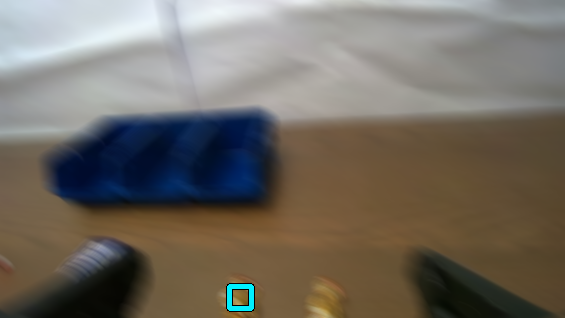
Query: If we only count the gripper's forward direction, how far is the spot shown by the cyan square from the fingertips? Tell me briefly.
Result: Approx. 10.0cm.
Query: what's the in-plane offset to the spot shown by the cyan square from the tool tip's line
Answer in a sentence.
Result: Slide 3.9cm left and 16.0cm down.
